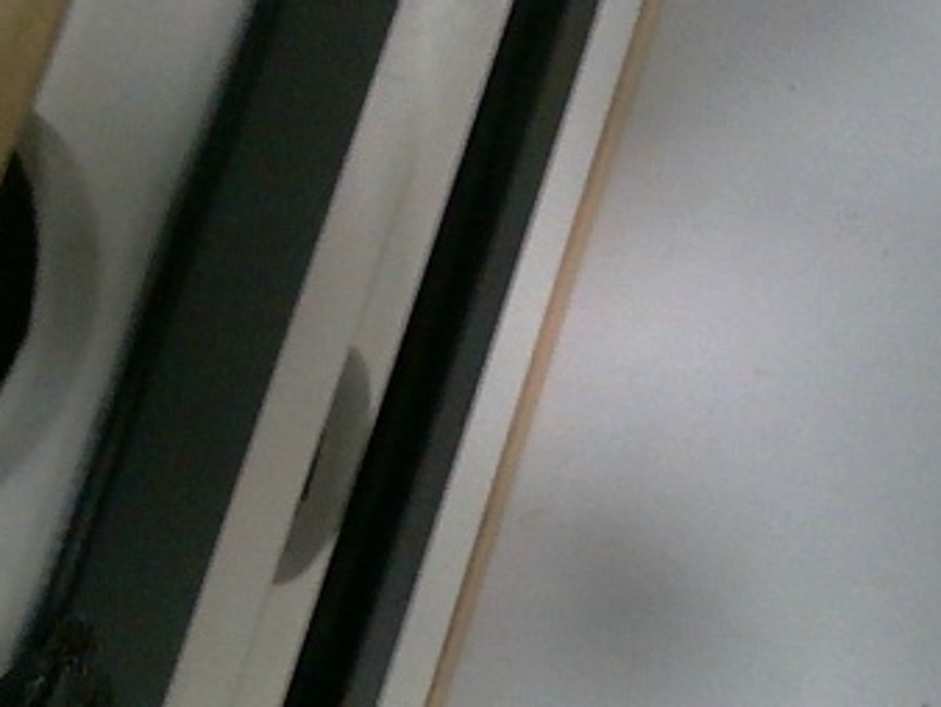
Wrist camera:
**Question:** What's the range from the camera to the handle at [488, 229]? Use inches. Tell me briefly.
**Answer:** About 4.9 inches from the camera.

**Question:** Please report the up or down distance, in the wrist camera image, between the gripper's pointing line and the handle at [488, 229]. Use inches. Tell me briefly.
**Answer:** Around 1.0 inches up, I think.

